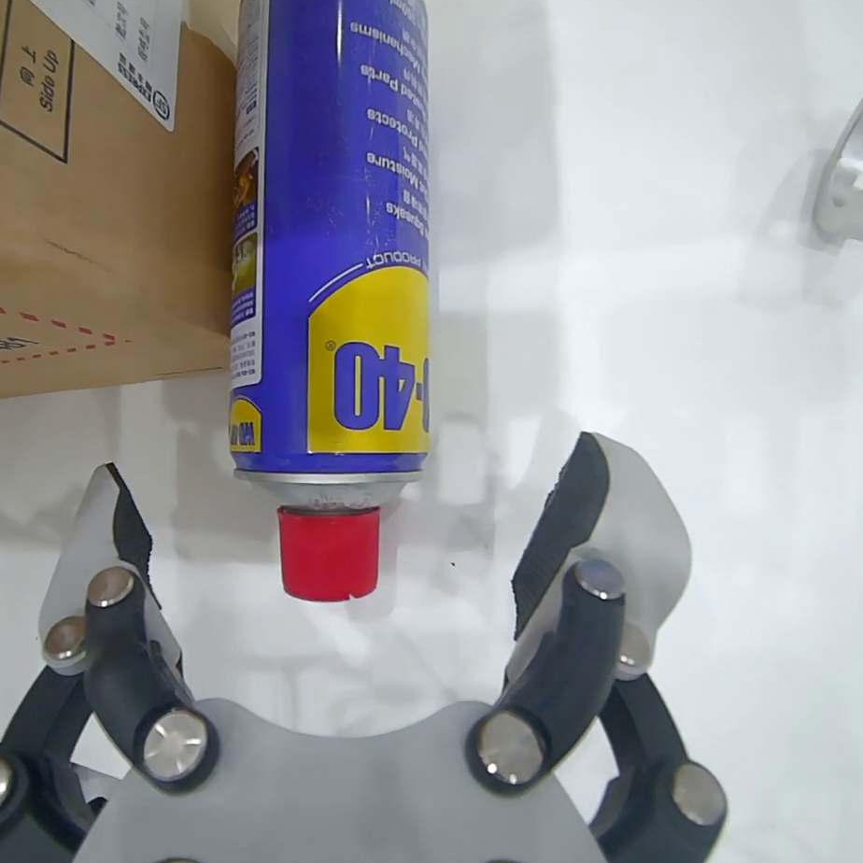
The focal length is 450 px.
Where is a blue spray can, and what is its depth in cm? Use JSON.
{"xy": [331, 245], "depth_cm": 11.8}
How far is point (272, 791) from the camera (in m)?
0.056
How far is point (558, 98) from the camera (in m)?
0.169
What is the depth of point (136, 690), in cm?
6.9
